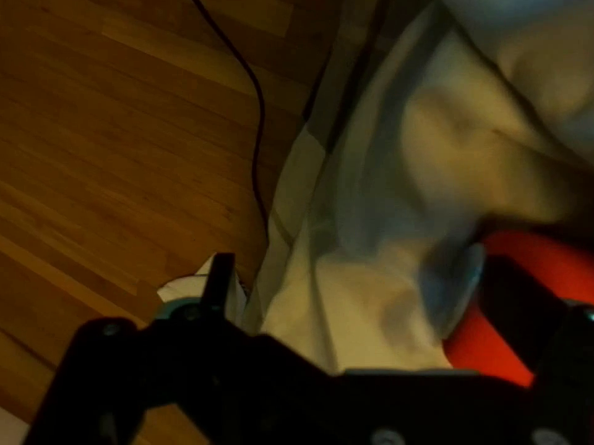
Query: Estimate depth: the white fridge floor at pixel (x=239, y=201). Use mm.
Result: No white fridge floor in this image.
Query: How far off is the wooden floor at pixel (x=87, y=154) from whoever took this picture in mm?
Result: Roughly 1172 mm.
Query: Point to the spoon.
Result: No spoon visible.
